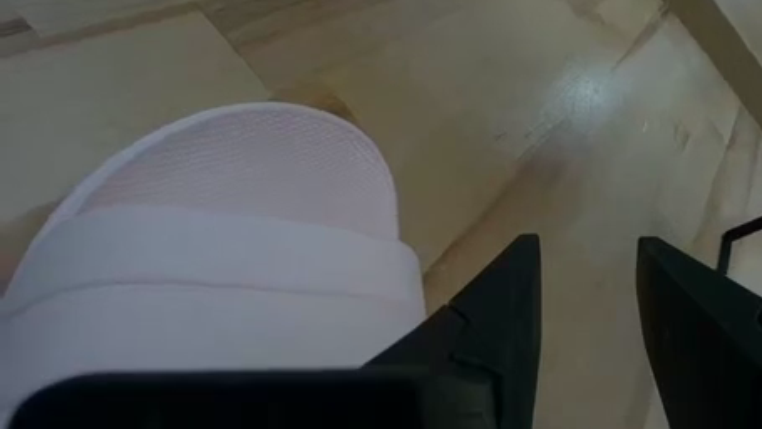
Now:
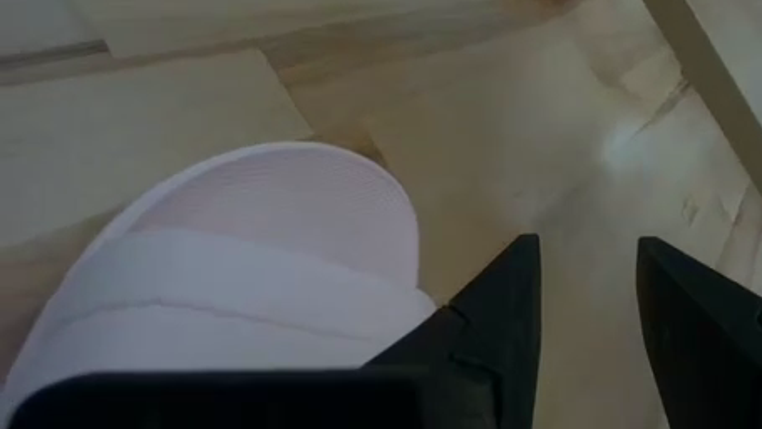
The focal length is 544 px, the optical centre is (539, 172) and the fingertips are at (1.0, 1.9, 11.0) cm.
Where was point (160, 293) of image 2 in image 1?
[124, 272]
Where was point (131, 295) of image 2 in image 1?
[93, 275]
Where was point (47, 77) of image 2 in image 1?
out of view
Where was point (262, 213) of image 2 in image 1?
[223, 180]
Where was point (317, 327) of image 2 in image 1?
[296, 289]
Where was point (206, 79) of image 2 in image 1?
[147, 48]
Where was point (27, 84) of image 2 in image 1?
out of view
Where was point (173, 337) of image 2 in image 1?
[143, 313]
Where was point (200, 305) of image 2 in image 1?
[167, 278]
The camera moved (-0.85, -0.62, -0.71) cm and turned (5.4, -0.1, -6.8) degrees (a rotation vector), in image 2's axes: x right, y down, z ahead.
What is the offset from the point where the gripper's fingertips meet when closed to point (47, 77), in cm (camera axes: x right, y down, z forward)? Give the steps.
Match in image 1: out of view, so can't triangulate
Estimated depth ~ 16.2 cm
Right of the camera ~ -14.9 cm
Down from the camera ~ -2.9 cm
Offset = (right, down, depth) - fingertips = (-14.9, -2.9, 16.2) - (1.0, 1.9, 11.0) = (-15.9, -4.8, 5.2) cm
Would the fingertips close on that exact spot? no
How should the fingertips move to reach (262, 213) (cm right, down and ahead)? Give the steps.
Match in image 1: (223, 180)
Lens distortion: small
With the camera's turn undone = (223, 180) rotated by (-5.4, 0.1, 6.8) degrees = (222, 194)
Disparity in x = 222 - 262 = -40 px
Pixels from centre = 222 - 539 = -317 px
Depth = (focal length * move right - pixels from centre * move ahead) / disparity = (544 * (-0.85) - (-317) * (-0.71)) / (-40) = (-462.4 - 225.07) / (-40) = -687.47 / (-40) = 17.2 cm
Right of the camera = (x - centre x) * depth / focal length = (262 - 539) * 17.2 / 544 = -8.8 cm
Down from the camera = (y - centre y) * depth / focal length = (213 - 172) * 17.2 / 544 = 1.3 cm
Offset = (right, down, depth) - fingertips = (-8.8, 1.3, 17.2) - (1.0, 1.9, 11.0) = (-9.8, -0.6, 6.2) cm
Would the fingertips close on that exact spot? no
